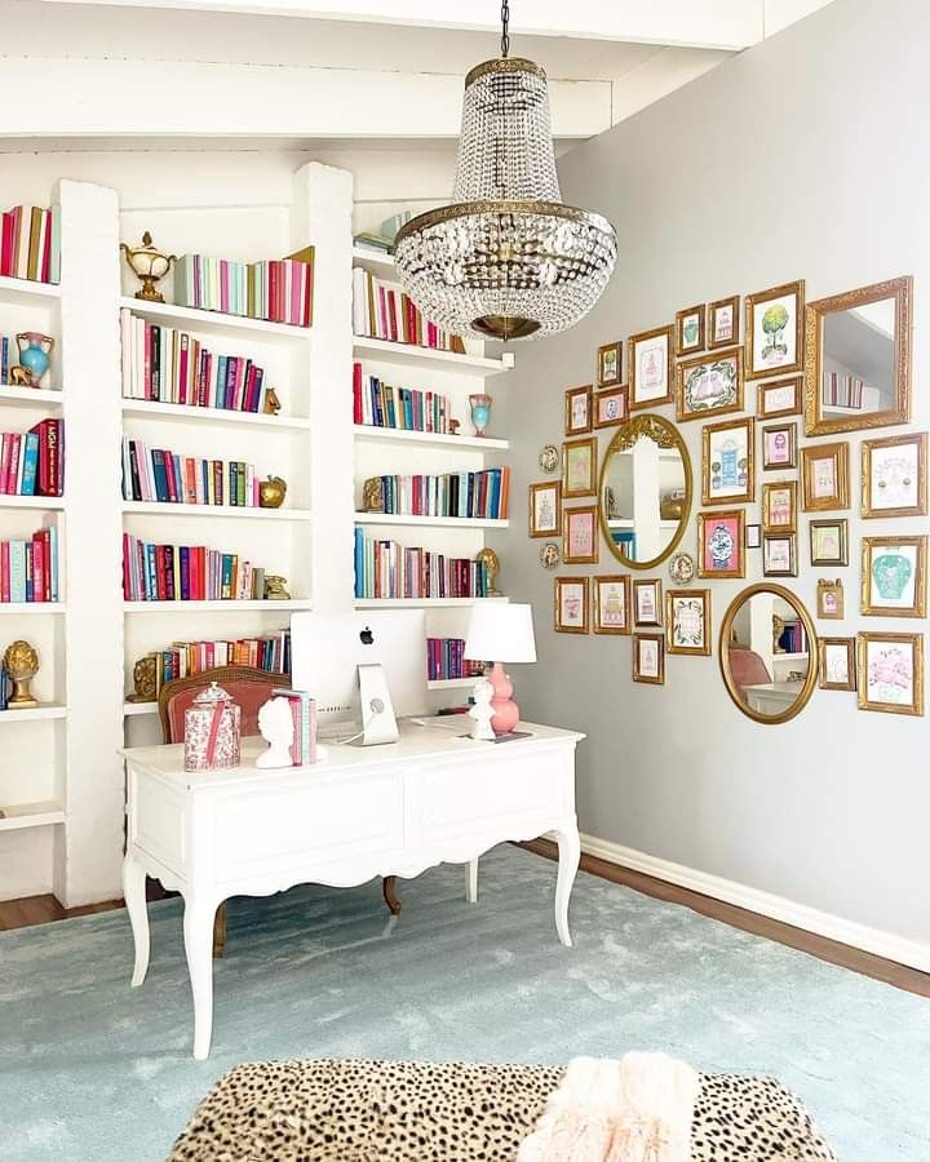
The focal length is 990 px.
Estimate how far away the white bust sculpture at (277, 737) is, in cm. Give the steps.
Opposite edges: (276, 696), (274, 769)
Physical span ~ 20.9 cm
Span in the image = sqrt((276 - 274)**2 + (769 - 696)**2) = 73 px
Distance from the camera = focal length * physical span / span in the image = 990 * 20.9 / 73 = 283.4 cm
